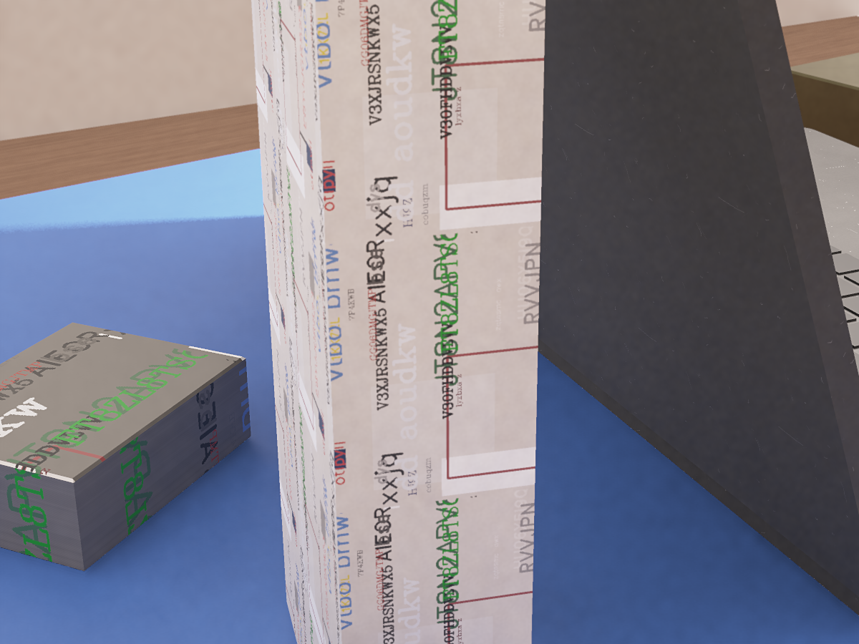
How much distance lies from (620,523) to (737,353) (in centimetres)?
7.7

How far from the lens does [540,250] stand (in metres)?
0.461

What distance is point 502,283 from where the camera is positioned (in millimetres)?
253

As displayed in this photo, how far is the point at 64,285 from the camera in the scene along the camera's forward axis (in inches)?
23.02

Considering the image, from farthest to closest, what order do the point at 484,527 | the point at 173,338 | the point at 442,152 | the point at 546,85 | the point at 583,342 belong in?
the point at 173,338 → the point at 583,342 → the point at 546,85 → the point at 484,527 → the point at 442,152

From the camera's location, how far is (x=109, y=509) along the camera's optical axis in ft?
1.305

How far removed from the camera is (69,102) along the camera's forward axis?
4114 millimetres

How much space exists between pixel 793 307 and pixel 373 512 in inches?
4.38

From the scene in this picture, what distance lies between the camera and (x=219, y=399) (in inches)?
17.36

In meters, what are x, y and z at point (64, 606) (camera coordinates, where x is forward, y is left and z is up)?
(0.378, 0.095, -0.074)

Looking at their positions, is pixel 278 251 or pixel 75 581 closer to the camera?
pixel 278 251

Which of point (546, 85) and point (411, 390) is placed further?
point (546, 85)

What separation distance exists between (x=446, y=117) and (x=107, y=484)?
19.7cm

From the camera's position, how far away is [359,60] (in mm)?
231

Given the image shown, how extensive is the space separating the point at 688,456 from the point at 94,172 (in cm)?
350.8

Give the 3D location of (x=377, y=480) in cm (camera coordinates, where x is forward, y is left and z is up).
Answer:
(26.2, 0.9, -2.9)

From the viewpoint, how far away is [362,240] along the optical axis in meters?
0.243
